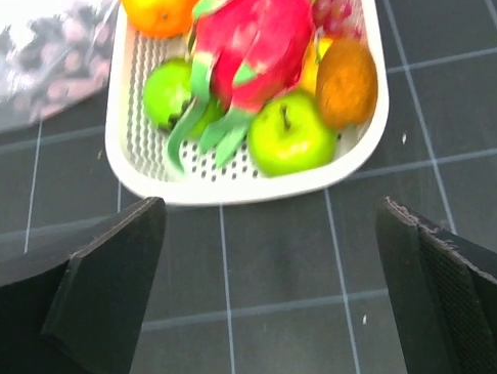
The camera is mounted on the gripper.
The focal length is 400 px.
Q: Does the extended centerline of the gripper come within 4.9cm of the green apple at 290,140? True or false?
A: False.
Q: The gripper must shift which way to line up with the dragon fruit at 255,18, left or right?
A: Left.
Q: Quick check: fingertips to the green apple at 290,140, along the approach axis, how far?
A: About 14.1cm.
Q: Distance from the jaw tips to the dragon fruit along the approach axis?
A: About 17.9cm.
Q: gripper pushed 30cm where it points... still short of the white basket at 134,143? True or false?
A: False.
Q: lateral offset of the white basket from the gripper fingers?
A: 12.6cm to the left.
